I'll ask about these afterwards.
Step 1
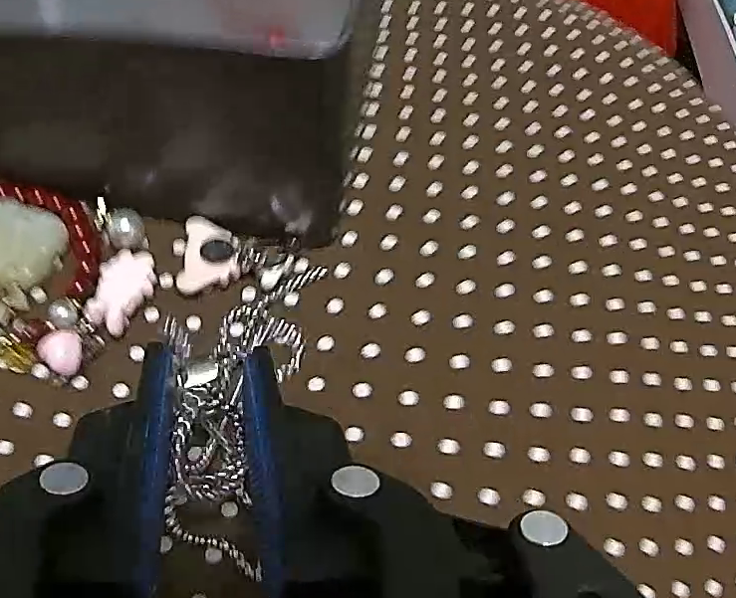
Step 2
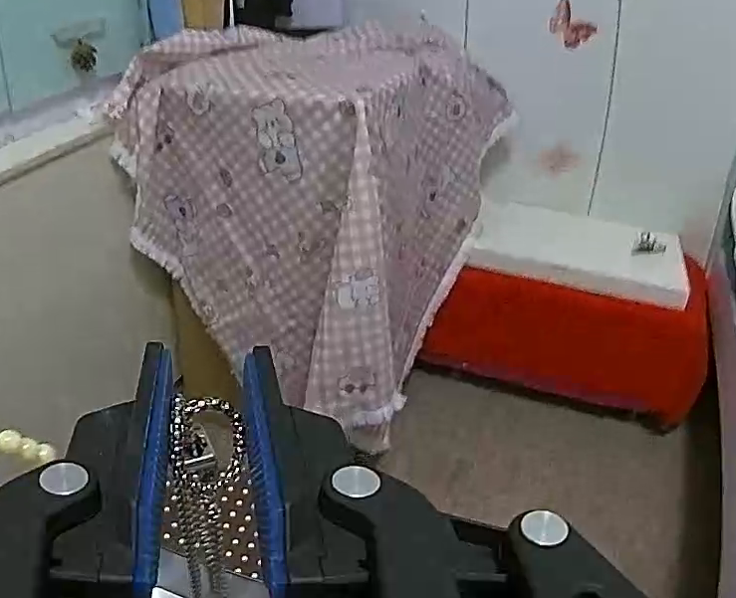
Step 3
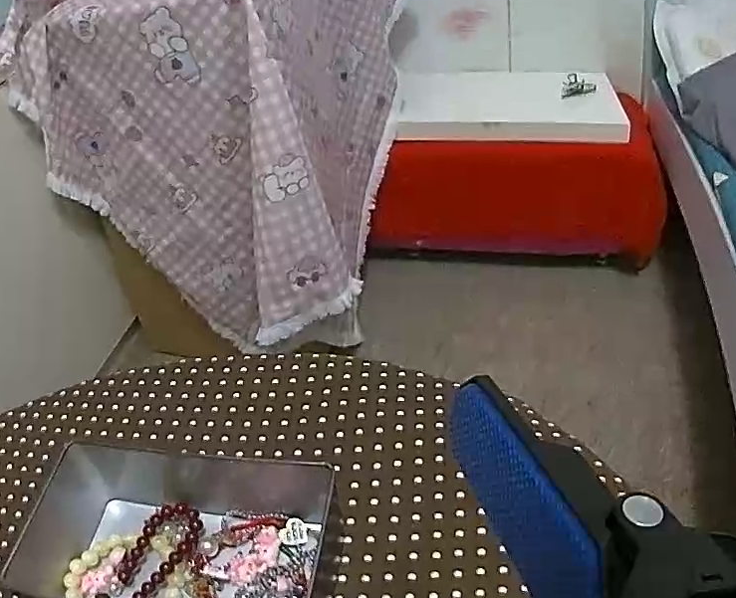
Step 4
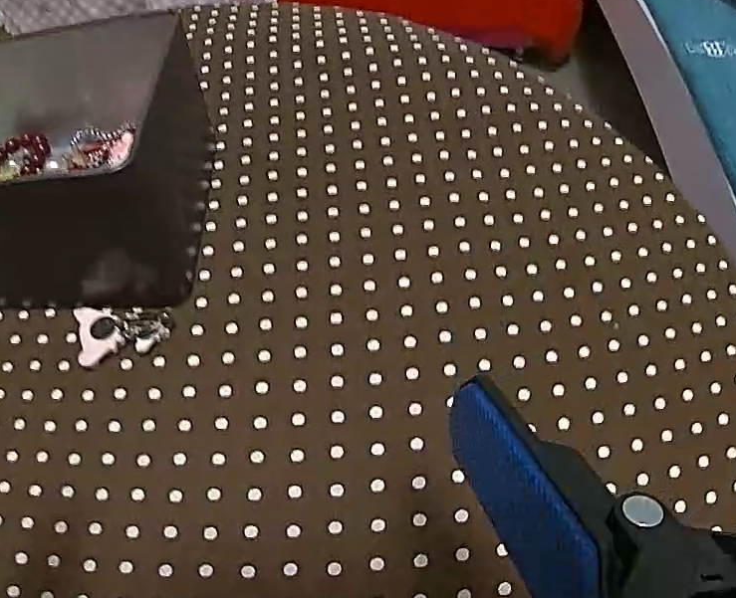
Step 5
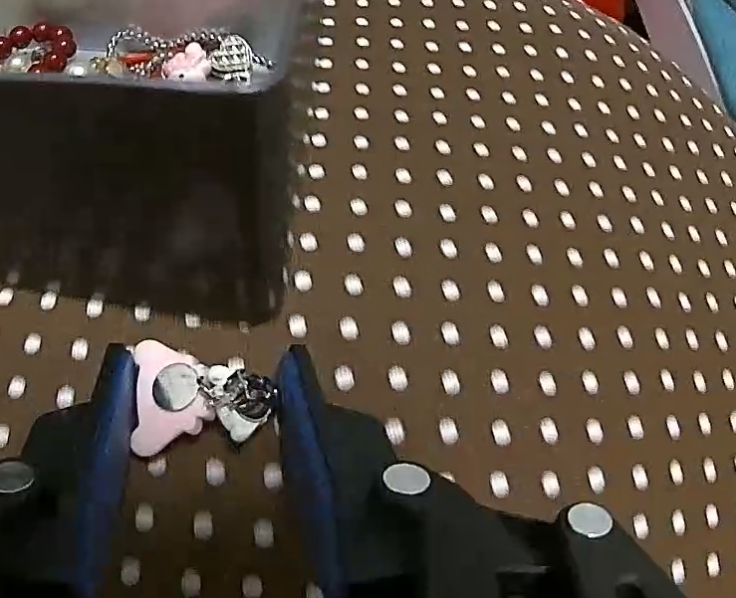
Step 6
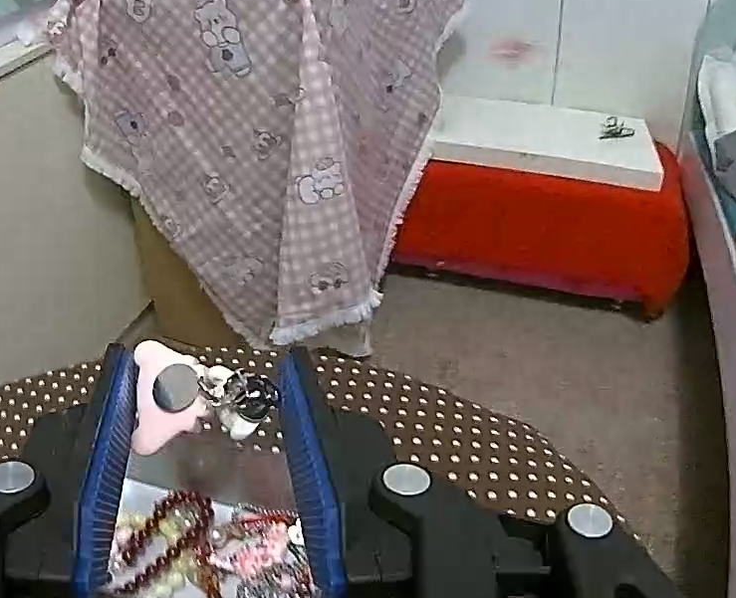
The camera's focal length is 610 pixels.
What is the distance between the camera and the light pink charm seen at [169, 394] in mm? About 123 millimetres
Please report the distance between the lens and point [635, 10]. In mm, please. About 1304 millimetres
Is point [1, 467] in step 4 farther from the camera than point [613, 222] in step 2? No
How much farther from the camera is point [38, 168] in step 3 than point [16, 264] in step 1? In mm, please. 828 millimetres
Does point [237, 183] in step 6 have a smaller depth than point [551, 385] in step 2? Yes
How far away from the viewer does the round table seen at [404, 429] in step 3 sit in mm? About 368 millimetres
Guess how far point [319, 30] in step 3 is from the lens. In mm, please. About 1029 millimetres
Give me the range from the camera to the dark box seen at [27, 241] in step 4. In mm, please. About 172 millimetres
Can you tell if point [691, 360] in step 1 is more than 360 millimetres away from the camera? No
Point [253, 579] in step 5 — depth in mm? About 108 millimetres
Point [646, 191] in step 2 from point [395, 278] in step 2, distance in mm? About 841 millimetres
